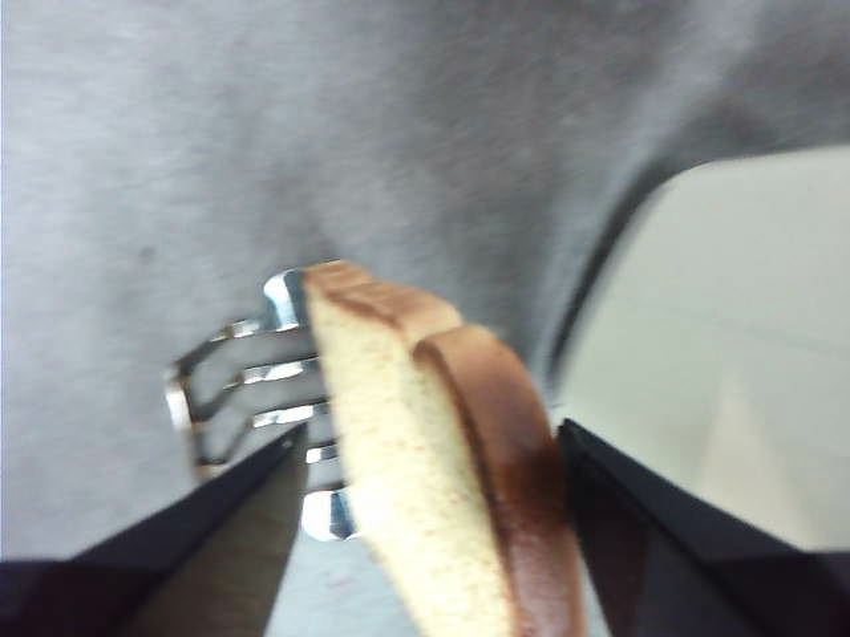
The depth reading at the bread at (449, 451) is 0.12m.
